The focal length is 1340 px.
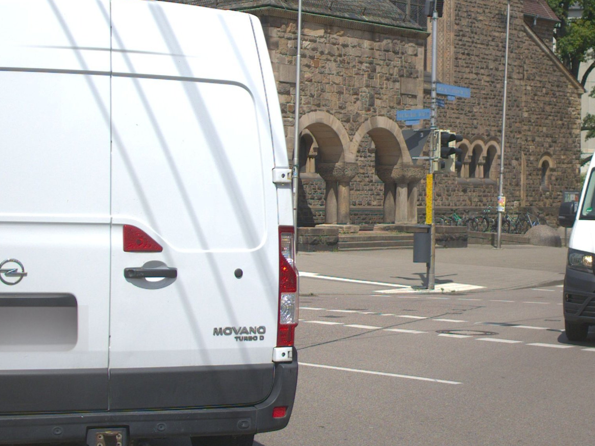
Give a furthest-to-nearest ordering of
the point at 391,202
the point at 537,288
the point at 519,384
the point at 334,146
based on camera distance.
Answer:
the point at 391,202
the point at 334,146
the point at 537,288
the point at 519,384

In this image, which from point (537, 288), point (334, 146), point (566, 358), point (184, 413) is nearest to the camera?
point (184, 413)

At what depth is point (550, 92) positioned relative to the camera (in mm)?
61616

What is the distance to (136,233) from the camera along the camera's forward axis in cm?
628

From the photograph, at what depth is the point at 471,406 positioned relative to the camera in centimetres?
1031

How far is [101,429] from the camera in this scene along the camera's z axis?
243 inches

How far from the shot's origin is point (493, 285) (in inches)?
1089

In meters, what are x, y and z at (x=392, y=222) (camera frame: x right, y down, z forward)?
(3.02, -0.01, 42.21)

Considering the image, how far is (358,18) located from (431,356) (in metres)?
26.8

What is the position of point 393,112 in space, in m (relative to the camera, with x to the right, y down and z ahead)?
(2.92, -3.36, 40.80)

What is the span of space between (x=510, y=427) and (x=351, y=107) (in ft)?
99.9

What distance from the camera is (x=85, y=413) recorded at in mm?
6158

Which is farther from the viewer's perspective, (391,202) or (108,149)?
(391,202)

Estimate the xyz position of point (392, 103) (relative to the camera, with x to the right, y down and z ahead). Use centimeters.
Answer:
(292, -362, 4084)

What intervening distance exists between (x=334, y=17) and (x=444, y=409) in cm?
2958

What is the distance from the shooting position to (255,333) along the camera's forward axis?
655 centimetres

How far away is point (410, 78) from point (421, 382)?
100.0 feet

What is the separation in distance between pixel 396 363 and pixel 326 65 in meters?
26.3

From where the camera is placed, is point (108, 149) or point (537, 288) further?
point (537, 288)

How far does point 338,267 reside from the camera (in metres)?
30.7

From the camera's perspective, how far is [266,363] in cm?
657

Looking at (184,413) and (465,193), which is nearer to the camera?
(184,413)

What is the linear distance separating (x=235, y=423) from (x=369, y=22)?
3414 centimetres
